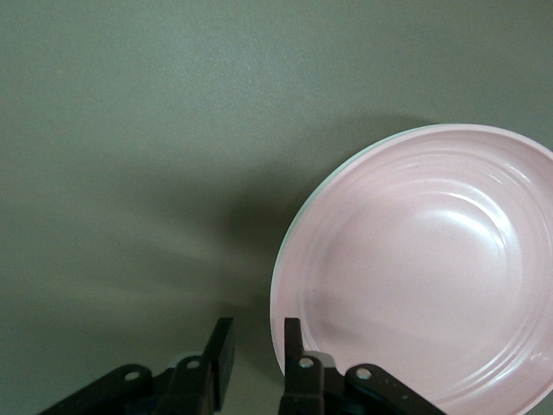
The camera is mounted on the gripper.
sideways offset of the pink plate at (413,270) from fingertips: Right by 9.4 centimetres
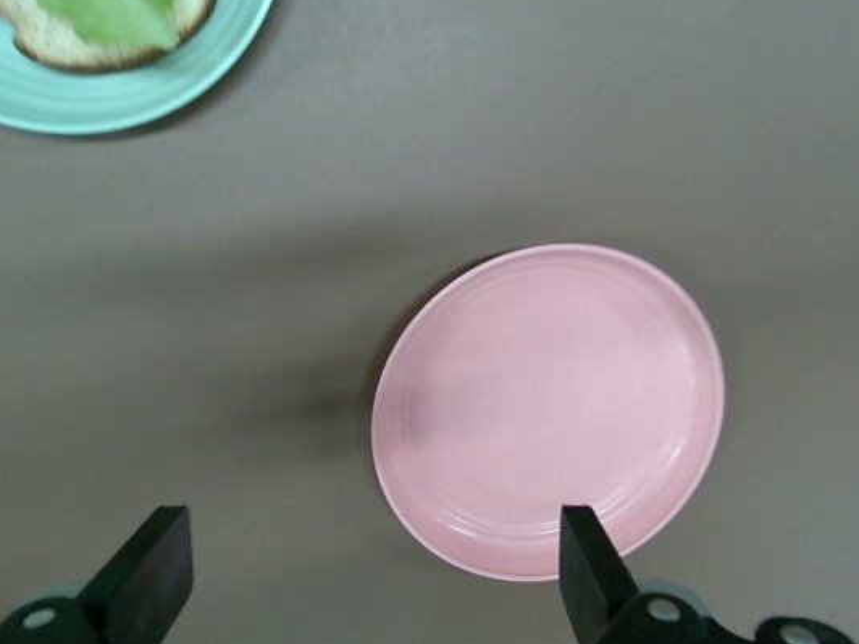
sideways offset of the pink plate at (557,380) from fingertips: Right by 9.1 centimetres
